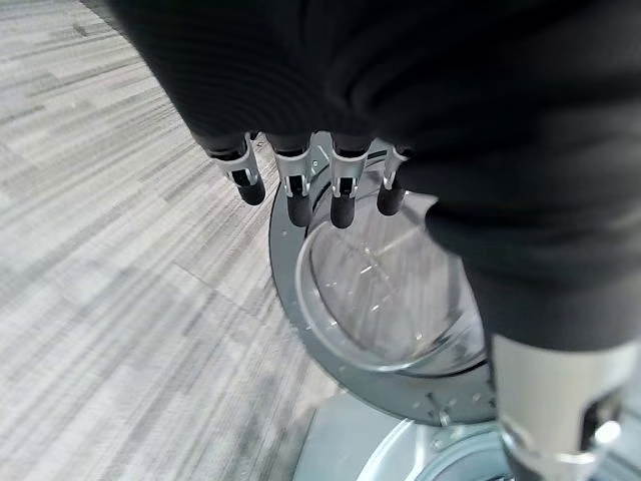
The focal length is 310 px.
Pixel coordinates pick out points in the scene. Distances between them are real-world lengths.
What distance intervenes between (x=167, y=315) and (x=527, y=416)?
2.048 ft

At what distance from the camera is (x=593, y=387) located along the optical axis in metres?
0.07

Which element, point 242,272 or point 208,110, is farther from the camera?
point 242,272

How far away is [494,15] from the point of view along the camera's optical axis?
1.63 inches

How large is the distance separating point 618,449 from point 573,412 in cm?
33.8

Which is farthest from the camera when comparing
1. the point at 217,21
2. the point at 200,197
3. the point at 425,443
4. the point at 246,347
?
the point at 200,197

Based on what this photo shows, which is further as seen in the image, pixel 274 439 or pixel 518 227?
pixel 274 439

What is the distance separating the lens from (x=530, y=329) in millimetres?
65

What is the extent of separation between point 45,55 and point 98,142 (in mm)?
256

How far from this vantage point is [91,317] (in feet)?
1.70

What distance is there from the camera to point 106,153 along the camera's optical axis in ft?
2.23

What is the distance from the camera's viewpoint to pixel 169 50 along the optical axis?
0.06 meters

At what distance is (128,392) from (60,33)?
0.88 meters

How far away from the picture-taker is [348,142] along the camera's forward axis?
0.13 m

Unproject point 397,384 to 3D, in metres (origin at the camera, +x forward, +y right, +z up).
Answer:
(0.428, 0.095, -0.172)

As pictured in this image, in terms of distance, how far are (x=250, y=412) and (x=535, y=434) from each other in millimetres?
605

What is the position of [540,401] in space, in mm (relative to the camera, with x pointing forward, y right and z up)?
(73, 50, -33)

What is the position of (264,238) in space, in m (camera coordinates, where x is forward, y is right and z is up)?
(0.830, -0.166, 0.052)

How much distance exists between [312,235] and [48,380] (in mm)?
434

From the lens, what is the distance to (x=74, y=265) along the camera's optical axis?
539 mm

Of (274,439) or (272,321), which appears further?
(272,321)

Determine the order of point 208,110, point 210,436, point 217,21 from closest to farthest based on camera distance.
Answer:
point 217,21 → point 208,110 → point 210,436

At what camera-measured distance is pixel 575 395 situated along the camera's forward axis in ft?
0.22
